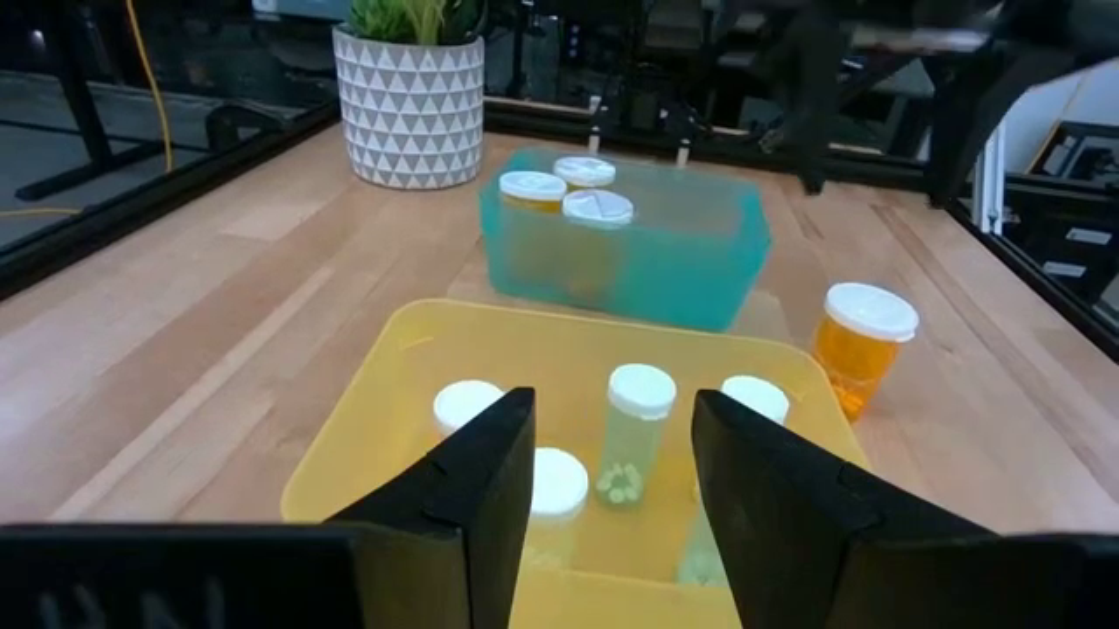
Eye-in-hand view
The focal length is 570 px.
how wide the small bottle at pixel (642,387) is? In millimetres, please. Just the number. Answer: 22
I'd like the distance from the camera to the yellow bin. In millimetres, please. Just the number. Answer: 263
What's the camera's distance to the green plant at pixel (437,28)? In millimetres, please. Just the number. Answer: 472
